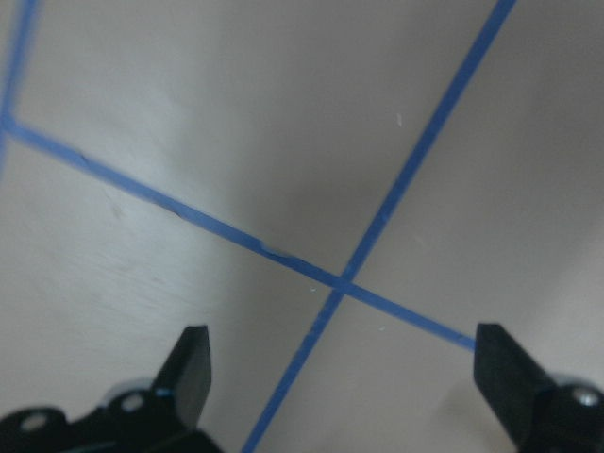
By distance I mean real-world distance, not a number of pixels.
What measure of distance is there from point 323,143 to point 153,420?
21.7 centimetres

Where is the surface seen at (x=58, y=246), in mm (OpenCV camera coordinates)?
(-171, 15, 300)

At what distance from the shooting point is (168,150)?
0.926 feet

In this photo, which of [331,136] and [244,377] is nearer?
[331,136]

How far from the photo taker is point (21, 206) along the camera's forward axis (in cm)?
29.1

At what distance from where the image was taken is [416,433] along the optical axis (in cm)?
35.8

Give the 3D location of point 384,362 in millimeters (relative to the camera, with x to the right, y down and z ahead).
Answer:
(57, 105, 336)

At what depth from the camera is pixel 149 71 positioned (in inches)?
10.51

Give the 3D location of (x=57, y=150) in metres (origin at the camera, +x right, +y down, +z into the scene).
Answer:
(-0.161, -0.047, 0.280)

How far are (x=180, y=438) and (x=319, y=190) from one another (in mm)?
224

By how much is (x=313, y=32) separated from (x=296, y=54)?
16mm

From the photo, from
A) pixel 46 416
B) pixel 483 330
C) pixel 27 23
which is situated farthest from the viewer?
pixel 27 23

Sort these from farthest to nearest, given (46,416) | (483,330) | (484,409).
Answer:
(484,409) > (483,330) > (46,416)

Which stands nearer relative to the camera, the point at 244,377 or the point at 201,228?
the point at 201,228

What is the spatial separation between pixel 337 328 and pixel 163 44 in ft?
0.730

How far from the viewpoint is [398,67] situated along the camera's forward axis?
27.0 cm

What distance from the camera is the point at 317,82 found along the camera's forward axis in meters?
0.272

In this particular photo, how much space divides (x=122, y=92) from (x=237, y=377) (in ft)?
0.712

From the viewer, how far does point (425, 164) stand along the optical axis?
290 mm

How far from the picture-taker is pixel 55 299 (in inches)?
12.31

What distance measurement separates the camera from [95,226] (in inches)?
11.67

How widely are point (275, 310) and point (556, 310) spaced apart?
0.682ft

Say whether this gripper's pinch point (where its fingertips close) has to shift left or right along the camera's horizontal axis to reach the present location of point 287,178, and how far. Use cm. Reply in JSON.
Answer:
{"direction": "left", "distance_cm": 2.6}

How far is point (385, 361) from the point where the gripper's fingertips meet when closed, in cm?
19.4

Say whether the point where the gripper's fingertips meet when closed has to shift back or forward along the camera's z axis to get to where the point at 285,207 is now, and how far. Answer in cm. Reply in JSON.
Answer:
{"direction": "forward", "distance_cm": 13.7}

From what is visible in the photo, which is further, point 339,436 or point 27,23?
point 339,436

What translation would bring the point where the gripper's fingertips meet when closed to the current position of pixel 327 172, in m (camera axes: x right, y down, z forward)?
(0.001, -0.073, 0.130)
